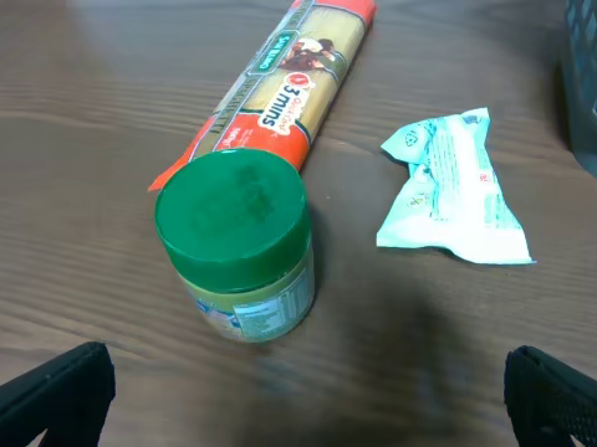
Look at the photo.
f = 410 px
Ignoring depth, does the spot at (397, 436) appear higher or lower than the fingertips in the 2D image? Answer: Lower.
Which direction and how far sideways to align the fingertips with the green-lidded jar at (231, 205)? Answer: 31 millimeters to the left.
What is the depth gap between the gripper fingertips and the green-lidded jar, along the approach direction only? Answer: 86 millimeters.
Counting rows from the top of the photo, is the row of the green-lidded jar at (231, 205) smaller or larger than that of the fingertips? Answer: Smaller.
